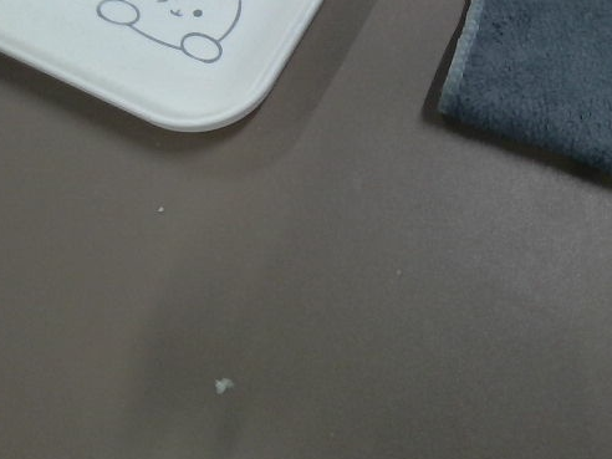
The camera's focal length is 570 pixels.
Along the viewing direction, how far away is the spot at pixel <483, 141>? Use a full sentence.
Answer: From the lens, the spot at pixel <483, 141> is about 0.224 m away.
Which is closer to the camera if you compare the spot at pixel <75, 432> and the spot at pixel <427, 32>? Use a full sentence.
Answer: In the comparison between the spot at pixel <75, 432> and the spot at pixel <427, 32>, the closer to the camera is the spot at pixel <75, 432>.
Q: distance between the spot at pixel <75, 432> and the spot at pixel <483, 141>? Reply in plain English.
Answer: Straight-line distance, the spot at pixel <75, 432> to the spot at pixel <483, 141>: 0.182 m.
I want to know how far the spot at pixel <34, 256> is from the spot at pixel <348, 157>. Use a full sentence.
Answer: Between the spot at pixel <34, 256> and the spot at pixel <348, 157>, the distance is 0.125 m.
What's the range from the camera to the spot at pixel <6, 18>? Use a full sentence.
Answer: The camera depth at the spot at pixel <6, 18> is 0.250 m.
